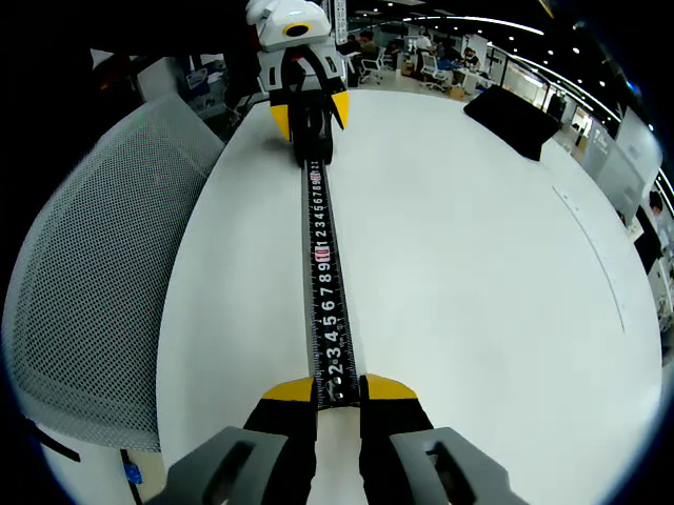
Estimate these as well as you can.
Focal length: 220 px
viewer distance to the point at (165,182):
20.4 centimetres.
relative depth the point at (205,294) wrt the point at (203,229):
-3.5 centimetres.
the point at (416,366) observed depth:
12.7 centimetres.
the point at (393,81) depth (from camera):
273.2 centimetres.
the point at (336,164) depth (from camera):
23.2 centimetres.
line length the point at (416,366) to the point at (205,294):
16.5 centimetres.
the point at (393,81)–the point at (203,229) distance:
413.7 centimetres.
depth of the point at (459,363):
12.5 centimetres.
